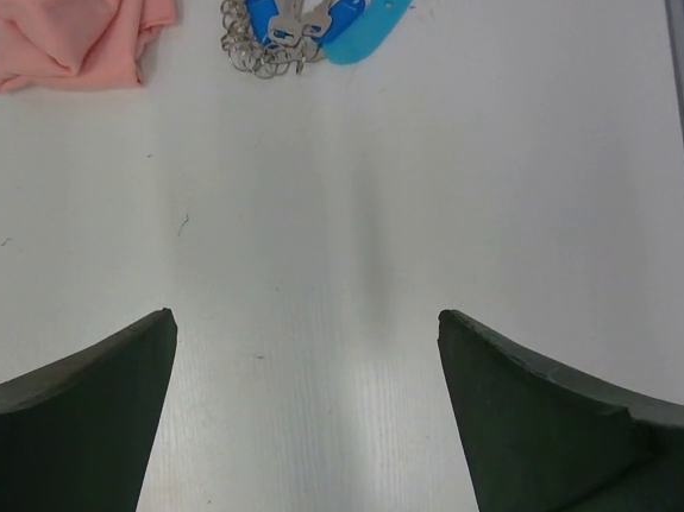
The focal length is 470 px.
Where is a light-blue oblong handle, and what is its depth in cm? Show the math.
Pixel: (368, 32)
Edges: (365, 10), (389, 32)
Size in the image = sqrt((389 - 365)^2 + (32 - 10)^2) = 33 px
Actual size ≈ 2.5 cm
Depth = focal length * actual size / size in the image = 470 * 2.5 / 33 = 35.6 cm
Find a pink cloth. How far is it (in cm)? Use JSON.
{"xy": [62, 33], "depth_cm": 30.6}
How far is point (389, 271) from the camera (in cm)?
33.2
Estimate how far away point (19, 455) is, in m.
0.071
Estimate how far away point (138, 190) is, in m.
0.342
